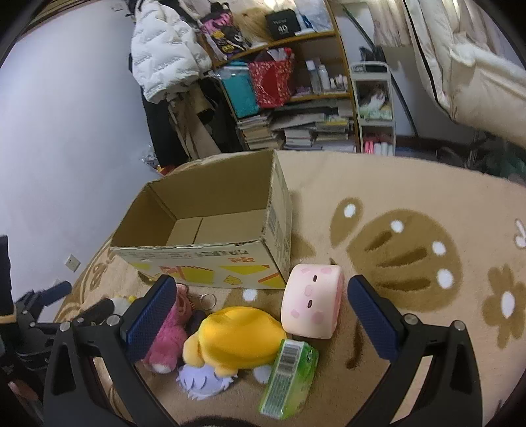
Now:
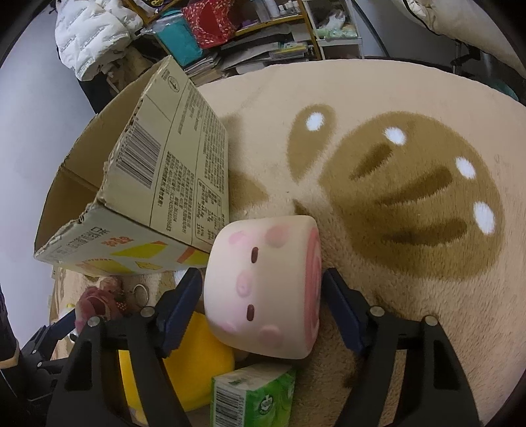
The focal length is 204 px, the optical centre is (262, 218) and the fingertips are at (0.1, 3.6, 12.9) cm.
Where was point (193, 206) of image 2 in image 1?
[282, 251]
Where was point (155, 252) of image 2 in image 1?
[253, 271]
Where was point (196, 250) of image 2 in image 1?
[279, 275]
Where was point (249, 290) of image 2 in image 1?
[311, 294]
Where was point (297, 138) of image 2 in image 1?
[337, 220]
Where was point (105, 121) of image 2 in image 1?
[207, 170]
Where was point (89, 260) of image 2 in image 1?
[187, 267]
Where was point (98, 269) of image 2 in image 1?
[179, 275]
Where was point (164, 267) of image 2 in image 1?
[242, 284]
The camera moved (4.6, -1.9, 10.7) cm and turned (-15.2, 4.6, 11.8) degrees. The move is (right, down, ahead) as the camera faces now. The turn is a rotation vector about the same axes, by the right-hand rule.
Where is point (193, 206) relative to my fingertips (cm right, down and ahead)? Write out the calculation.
Match in image 1: (282, 251)
Lens distortion: small
With the camera's turn undone = (282, 251) rotated by (15.2, -4.6, -11.8) degrees = (266, 194)
Shift in x = 266 − 193 = 73 px
Pixels from centre = 266 − 262 = 4 px
Depth = (focal length × move right − pixels from centre × move ahead) ÷ shift = (204 × 4.6 − 4 × 10.7) ÷ 73 = (938.4 − 42.8) ÷ 73 = 895.6 ÷ 73 = 12.3 cm
Right of the camera = (x − centre x) × depth ÷ focal length = (193 − 262) × 12.3 ÷ 204 = -4.2 cm
Down from the camera = (y − centre y) × depth ÷ focal length = (206 − 218) × 12.3 ÷ 204 = -0.7 cm
Offset = (right, down, depth) − fingertips = (-4.2, -0.7, 12.3) − (0.1, 3.6, 12.9) = (-4.3, -4.3, -0.6) cm
Between the fingers? no
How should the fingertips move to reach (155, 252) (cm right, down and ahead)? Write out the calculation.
Match in image 1: (253, 271)
Lens distortion: too large to triangulate
Depth ≈ 11.0 cm
Right of the camera ≈ -6.5 cm
Down from the camera ≈ 2.1 cm
Offset = (right, down, depth) − fingertips = (-6.5, 2.1, 11.0) − (0.1, 3.6, 12.9) = (-6.6, -1.5, -1.9) cm
Between the fingers? no
